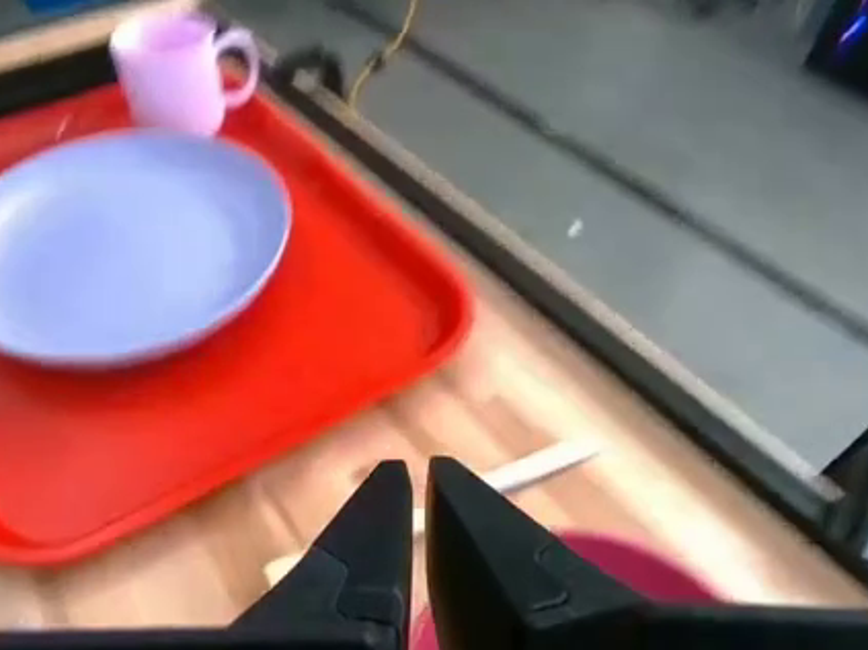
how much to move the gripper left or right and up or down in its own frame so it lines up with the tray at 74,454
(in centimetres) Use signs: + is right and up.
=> [-18.0, -13.5]
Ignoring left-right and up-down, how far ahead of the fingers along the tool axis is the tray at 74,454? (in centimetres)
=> 26.9
